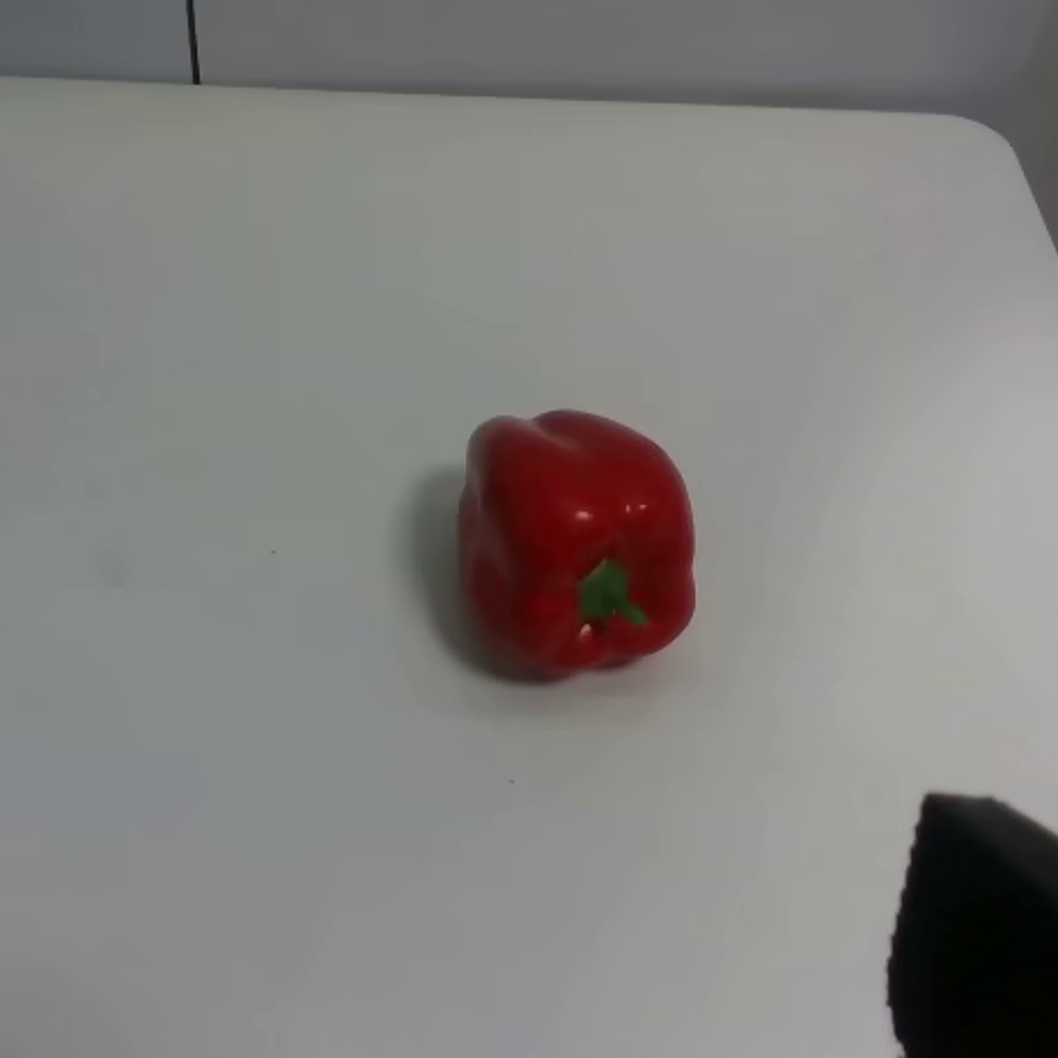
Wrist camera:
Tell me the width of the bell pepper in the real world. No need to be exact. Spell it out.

Seventy-four millimetres.

